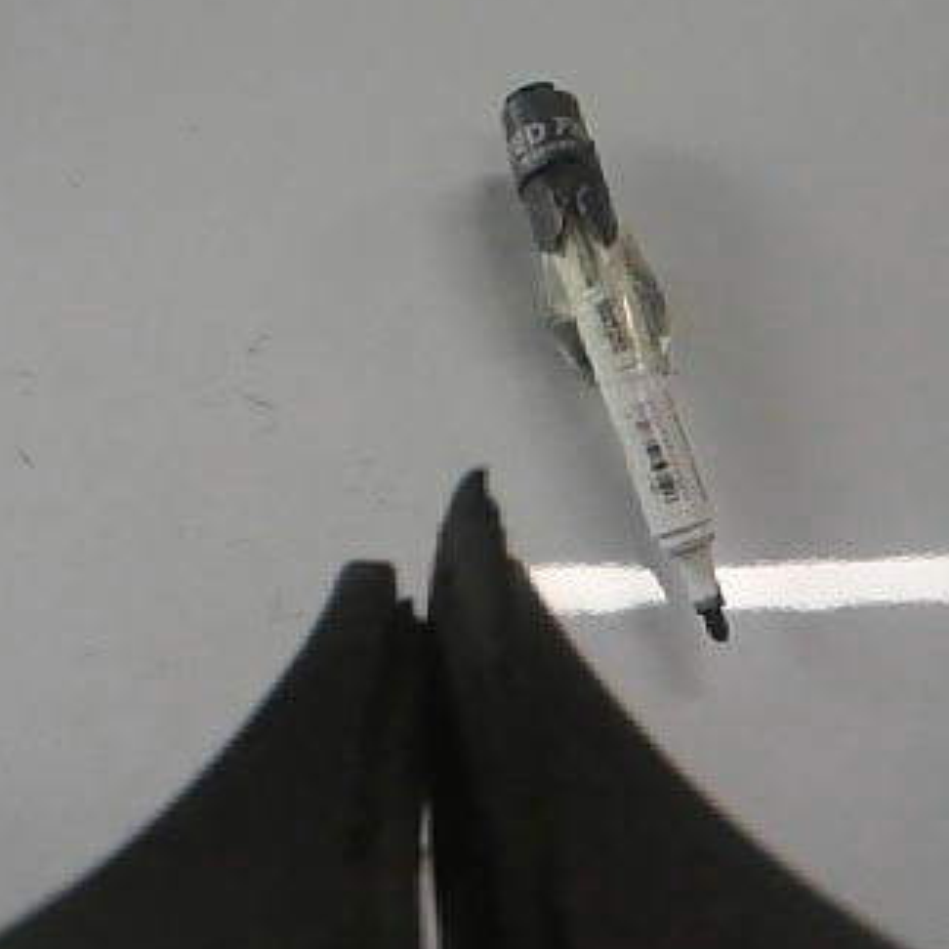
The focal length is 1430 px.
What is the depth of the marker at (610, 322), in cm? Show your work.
Real span: about 13.4 cm
Edges: (532, 87), (716, 640)
Apparent span = sqrt((716 - 532)^2 + (640 - 87)^2) = 583 px
Depth = focal length * real span / apparent span = 1430 * 13.4 / 583 = 32.9 cm
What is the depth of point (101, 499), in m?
0.347
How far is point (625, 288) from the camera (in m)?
0.329
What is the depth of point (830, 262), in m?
0.362
